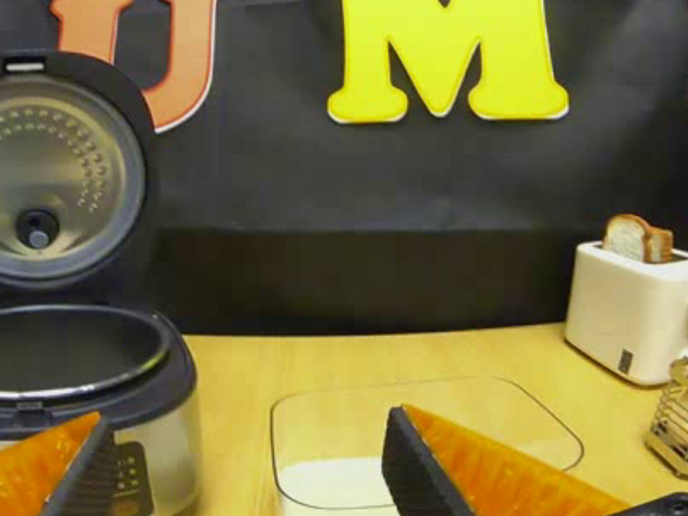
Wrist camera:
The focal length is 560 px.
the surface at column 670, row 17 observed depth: 57.5 cm
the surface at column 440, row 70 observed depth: 66.4 cm
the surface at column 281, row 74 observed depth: 70.2 cm
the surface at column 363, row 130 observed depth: 70.3 cm
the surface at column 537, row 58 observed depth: 63.5 cm
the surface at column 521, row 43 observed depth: 63.2 cm
